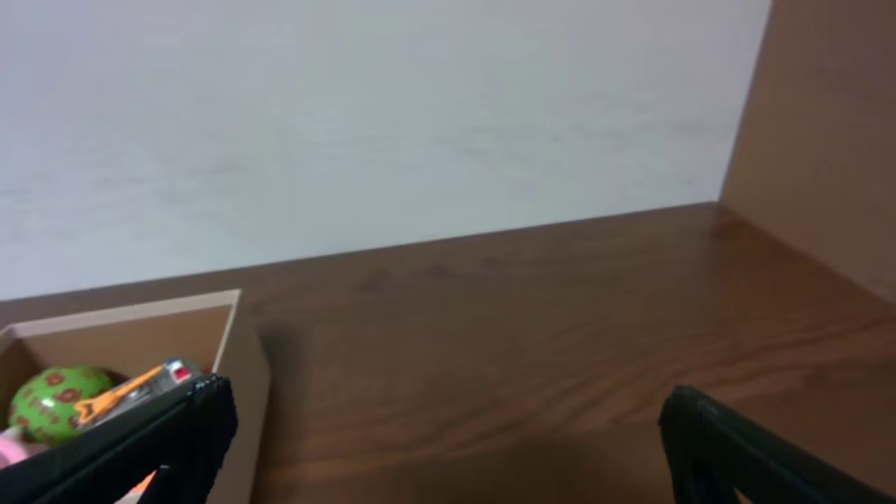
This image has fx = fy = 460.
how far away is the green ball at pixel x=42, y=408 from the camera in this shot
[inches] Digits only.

13.4

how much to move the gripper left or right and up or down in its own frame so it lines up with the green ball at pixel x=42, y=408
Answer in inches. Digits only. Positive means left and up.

(+12.0, -7.0)

